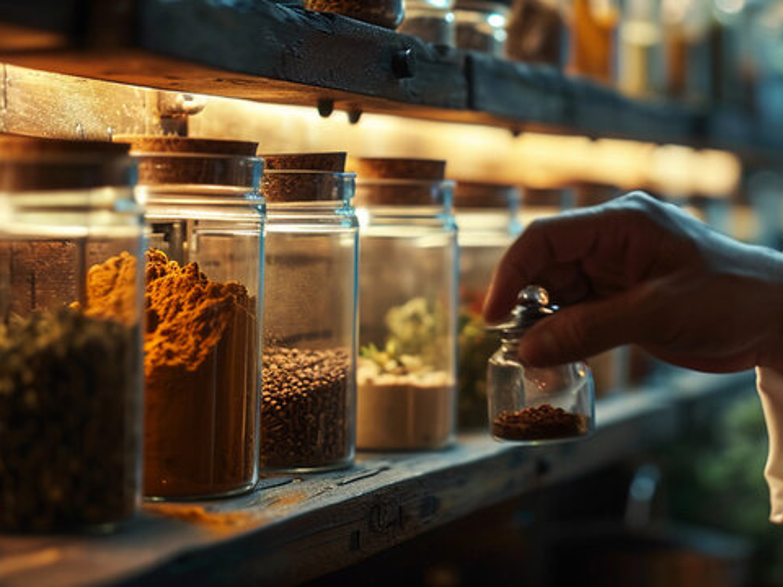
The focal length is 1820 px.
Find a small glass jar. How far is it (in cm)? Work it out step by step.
Location: (43, 330)
Edge pixels: (33, 141), (49, 529)
Span in the image = sqrt((49 - 33)^2 + (529 - 141)^2) = 388 px
Actual span: about 16.7 cm
Depth = focal length * actual span / span in the image = 1820 * 16.7 / 388 = 78.3 cm
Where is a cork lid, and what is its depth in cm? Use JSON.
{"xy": [36, 163], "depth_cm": 77.2}
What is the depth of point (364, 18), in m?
0.958
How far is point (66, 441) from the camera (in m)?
0.774
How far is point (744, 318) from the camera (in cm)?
90.6
